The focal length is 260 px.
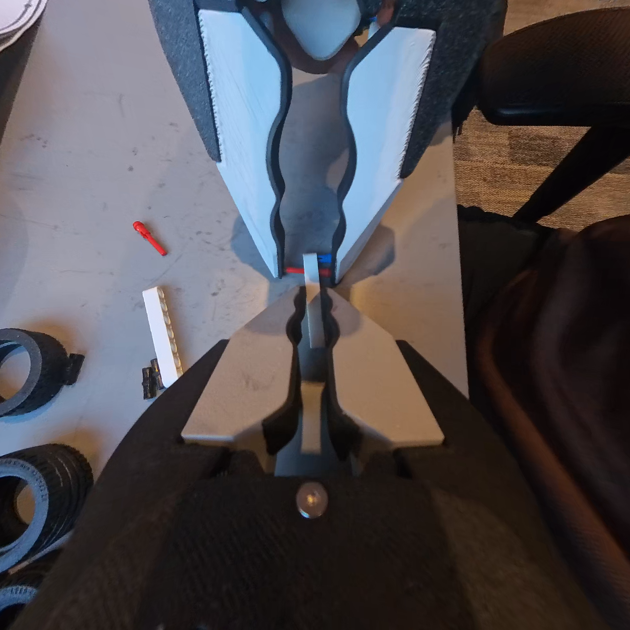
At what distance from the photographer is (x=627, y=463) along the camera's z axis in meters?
0.124

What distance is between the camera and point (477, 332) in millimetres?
219

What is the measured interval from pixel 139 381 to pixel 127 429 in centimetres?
2.4

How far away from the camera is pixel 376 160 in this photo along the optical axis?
0.332 ft

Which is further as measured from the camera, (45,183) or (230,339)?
(45,183)

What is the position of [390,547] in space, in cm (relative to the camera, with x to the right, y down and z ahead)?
(1.3, 3.9, 4.4)

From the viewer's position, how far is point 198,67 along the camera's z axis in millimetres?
86

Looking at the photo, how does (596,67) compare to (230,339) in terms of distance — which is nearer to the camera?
(230,339)

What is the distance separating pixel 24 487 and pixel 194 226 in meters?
0.155

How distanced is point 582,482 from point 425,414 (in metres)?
0.141

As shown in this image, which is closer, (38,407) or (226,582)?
(226,582)

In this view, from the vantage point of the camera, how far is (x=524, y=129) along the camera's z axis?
1044mm

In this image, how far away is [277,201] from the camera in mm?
115

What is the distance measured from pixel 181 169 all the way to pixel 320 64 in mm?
107

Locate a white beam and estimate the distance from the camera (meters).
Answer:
(313, 317), 0.146 meters

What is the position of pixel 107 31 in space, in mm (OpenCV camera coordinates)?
(-155, -211, 197)

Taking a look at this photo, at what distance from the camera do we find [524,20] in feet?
3.648

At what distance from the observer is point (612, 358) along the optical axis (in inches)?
5.61
